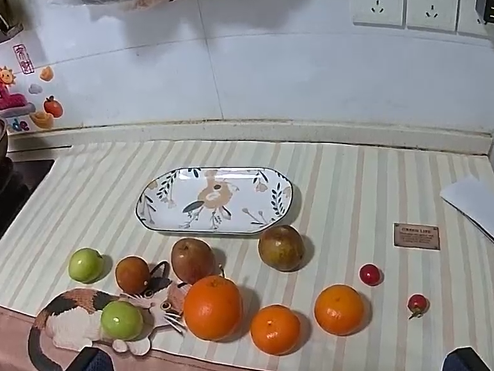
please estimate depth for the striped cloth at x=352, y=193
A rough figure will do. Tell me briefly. The striped cloth at x=352, y=193 sits 67 cm from the camera.
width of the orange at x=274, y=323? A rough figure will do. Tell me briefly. The orange at x=274, y=323 is approximately 6 cm in width.
